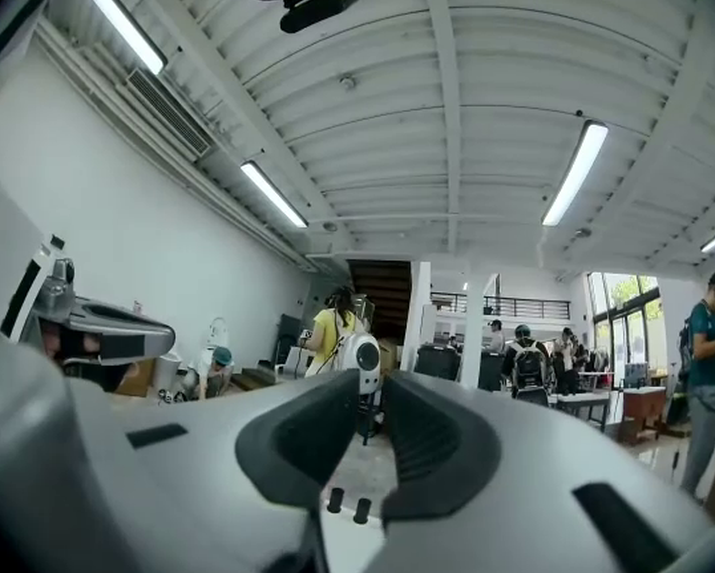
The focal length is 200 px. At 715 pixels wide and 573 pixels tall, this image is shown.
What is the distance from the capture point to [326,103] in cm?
132.6

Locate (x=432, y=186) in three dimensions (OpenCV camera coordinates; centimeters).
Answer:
(83.7, -112.0, 200.0)

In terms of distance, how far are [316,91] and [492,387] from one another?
3.904 meters

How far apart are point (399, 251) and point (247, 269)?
2719mm

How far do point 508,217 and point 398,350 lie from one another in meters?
2.559

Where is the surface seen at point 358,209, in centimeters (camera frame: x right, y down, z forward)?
(0.1, -109.3, 271.8)

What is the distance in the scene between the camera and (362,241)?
355.7 centimetres

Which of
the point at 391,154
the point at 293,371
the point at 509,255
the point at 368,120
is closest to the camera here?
the point at 368,120

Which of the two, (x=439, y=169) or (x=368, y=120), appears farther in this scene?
(x=439, y=169)

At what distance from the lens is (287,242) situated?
4.025 meters

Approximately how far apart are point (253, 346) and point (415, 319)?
3.109m

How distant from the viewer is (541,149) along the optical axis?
111.6 cm

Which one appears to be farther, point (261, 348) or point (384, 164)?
point (261, 348)

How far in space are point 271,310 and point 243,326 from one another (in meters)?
0.723

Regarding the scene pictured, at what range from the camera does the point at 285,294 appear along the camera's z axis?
4404mm

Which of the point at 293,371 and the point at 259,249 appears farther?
the point at 259,249

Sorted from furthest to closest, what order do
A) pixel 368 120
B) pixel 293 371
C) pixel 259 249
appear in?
1. pixel 259 249
2. pixel 293 371
3. pixel 368 120

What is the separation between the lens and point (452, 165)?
4.887 ft

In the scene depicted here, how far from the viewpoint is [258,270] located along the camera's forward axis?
367.2 centimetres

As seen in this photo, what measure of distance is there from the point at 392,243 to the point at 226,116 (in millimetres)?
2870

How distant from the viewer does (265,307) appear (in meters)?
3.909

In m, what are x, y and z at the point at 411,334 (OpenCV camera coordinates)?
(0.835, 0.758, 3.042)

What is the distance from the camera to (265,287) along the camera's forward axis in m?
3.870
